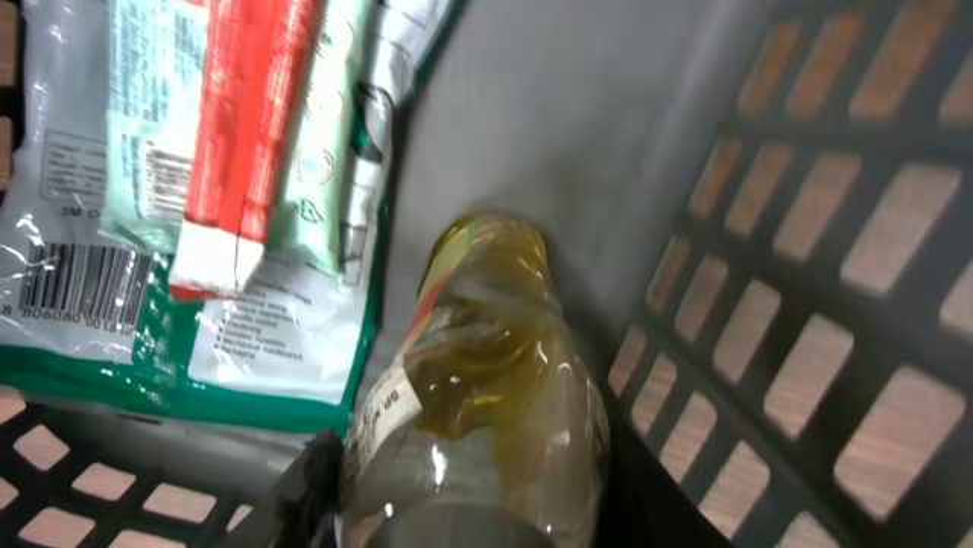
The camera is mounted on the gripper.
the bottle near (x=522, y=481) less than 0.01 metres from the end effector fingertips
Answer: Nope
